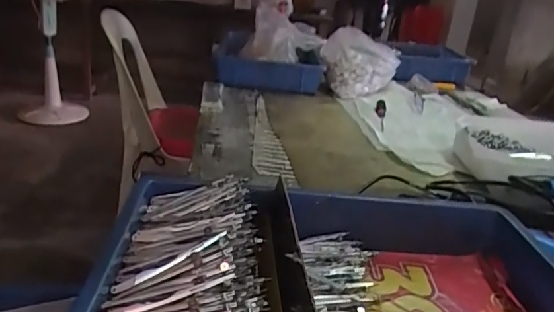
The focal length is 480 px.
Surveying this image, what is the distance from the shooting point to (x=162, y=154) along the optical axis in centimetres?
137.8

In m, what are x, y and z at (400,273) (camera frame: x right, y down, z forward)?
(0.141, 0.134, 0.546)

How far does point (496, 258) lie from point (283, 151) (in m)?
0.41

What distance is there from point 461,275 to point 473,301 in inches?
1.83

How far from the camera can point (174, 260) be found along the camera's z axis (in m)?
0.40

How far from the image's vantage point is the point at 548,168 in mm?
782

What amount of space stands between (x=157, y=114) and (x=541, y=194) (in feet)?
4.20

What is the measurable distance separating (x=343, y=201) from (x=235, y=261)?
0.19m

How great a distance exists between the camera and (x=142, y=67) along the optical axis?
212.4cm

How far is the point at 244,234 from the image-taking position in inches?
17.13

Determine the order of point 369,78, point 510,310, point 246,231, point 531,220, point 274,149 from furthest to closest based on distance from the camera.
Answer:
point 369,78
point 274,149
point 531,220
point 510,310
point 246,231

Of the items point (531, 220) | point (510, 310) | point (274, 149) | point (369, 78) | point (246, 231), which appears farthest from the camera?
point (369, 78)

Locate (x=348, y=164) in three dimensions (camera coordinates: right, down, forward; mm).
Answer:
(128, 15, 859)

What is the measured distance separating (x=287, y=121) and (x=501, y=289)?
624mm

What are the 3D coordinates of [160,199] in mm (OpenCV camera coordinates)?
(-127, 47, 526)

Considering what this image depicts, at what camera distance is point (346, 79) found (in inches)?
48.04

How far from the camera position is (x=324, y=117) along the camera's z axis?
1.07m

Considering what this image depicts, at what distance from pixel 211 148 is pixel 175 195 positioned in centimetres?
33.0

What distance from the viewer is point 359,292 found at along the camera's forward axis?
19.49 inches

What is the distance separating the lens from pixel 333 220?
548mm

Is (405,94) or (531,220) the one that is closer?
(531,220)

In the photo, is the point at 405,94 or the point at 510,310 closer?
the point at 510,310

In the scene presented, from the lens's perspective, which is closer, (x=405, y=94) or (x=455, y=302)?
(x=455, y=302)
